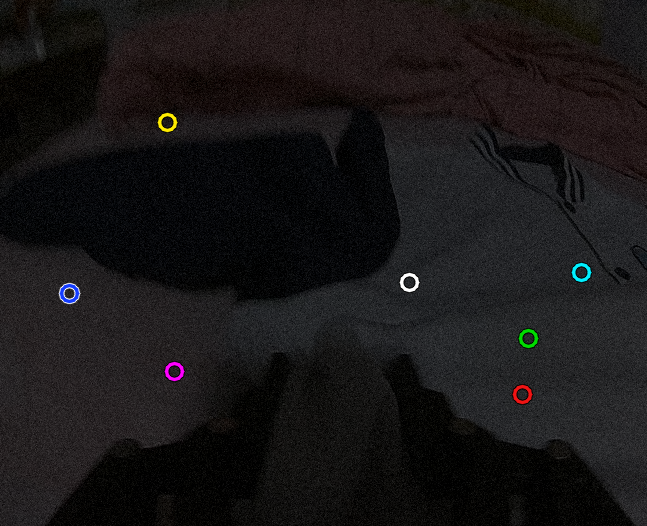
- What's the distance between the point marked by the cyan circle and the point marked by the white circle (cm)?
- 15.8 cm.
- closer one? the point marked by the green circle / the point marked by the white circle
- The point marked by the green circle.
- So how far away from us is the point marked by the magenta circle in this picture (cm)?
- 14.1 cm.
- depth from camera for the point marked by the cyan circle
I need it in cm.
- 21.0 cm.
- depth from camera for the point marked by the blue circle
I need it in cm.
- 17.3 cm.
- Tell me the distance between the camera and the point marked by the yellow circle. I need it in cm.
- 45.8 cm.
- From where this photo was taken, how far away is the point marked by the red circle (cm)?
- 12.2 cm.
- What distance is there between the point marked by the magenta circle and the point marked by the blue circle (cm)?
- 10.8 cm.
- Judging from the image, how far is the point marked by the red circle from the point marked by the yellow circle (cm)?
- 55.6 cm.
